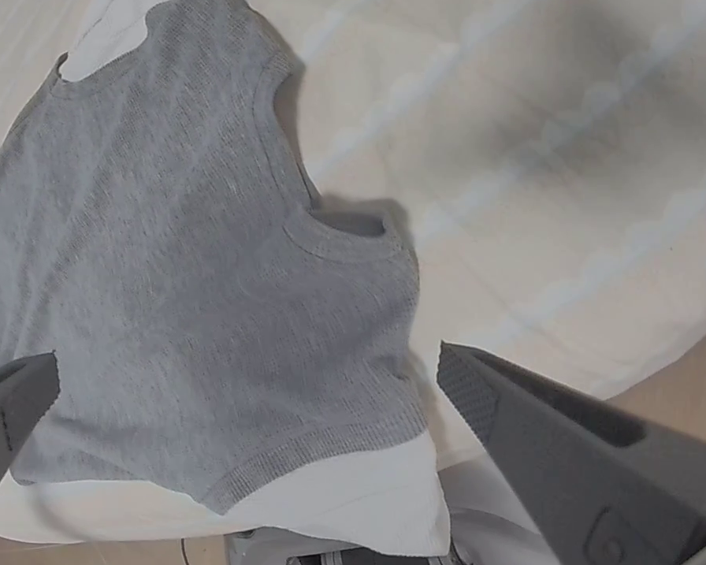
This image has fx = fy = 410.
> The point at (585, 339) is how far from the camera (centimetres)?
The depth is 24.7 centimetres.
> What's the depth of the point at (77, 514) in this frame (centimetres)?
About 42.4 centimetres from the camera.
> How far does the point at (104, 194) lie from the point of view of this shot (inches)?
That's 12.6 inches.
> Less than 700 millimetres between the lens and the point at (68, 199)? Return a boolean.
true
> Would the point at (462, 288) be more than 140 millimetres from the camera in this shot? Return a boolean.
true
